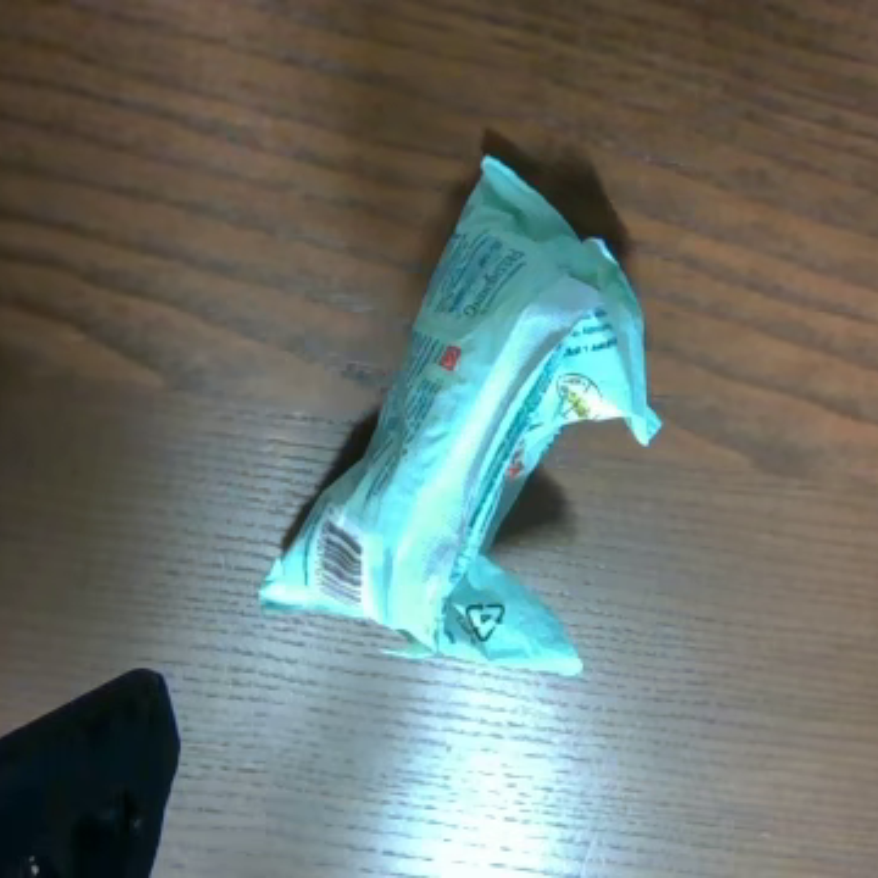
Is the pointing axis of your fingers within 20mm of the barcode at [340, 547]? (Y/N)

N

Is the green packet at [525, 364] beyond where the jaws end up after a 60mm advance along their pointing direction? (Y/N)

Y

Report the green packet at [525, 364]'s offset above or below the gripper's aim line in the gripper's frame. Measure in millimeters. Just the number. Positive means up.

13

Work out how far left or right the green packet at [525, 364] is from the claw. Measure in millimeters. Just the number. Count left as positive.

4

Along the gripper's forward direction, how far do the fingertips have left to the barcode at [340, 547]? Measure in millimeters. Just the number.

81

